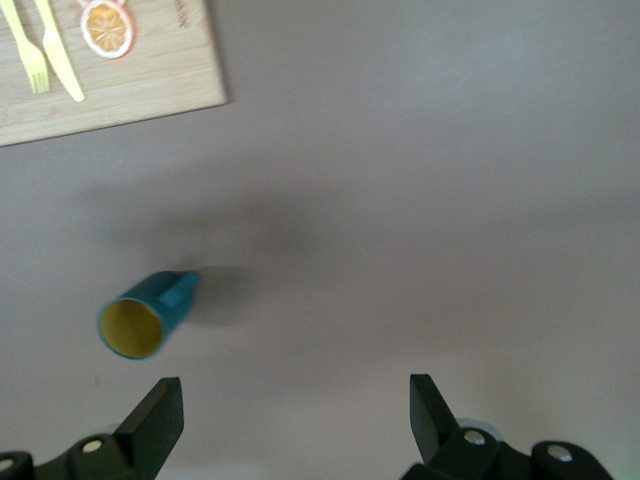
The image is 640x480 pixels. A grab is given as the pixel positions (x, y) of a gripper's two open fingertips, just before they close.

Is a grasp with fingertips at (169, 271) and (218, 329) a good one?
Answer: No

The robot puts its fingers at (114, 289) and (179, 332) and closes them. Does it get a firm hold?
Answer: Yes

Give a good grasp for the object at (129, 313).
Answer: [[115, 290], [173, 343]]

